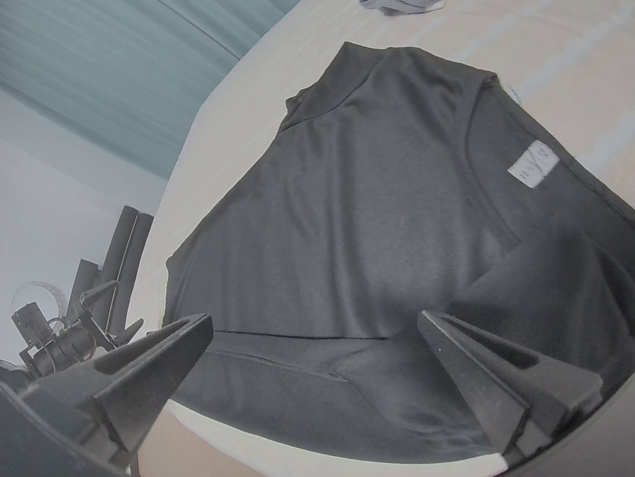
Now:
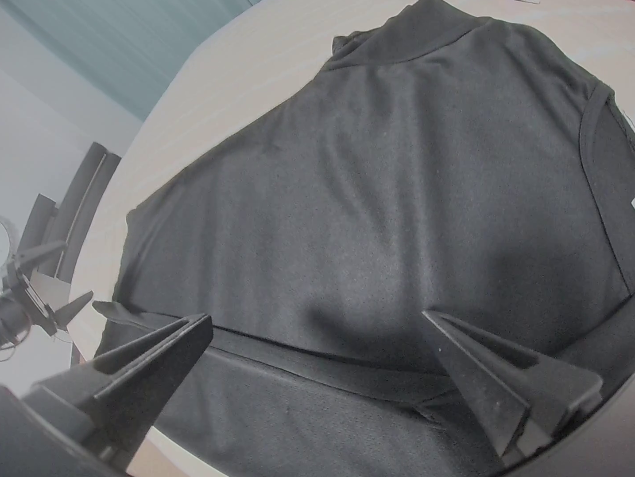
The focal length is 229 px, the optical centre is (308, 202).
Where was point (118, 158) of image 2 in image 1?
[150, 217]
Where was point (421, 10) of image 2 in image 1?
[341, 60]
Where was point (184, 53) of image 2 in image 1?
[191, 113]
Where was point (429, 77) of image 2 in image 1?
[346, 118]
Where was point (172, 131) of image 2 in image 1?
[191, 190]
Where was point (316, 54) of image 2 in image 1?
[282, 109]
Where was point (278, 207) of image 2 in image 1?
[263, 237]
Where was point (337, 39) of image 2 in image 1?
[288, 101]
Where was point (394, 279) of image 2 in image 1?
[328, 272]
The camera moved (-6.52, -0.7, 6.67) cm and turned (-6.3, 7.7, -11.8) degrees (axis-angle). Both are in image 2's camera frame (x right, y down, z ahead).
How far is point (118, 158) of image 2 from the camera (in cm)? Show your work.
Match in image 1: (150, 217)
Lens distortion: too large to triangulate
Estimated depth ≈ 172.1 cm
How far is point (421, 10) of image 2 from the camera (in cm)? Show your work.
Match in image 1: (341, 60)
Lens distortion: too large to triangulate
Estimated depth ≈ 17.5 cm
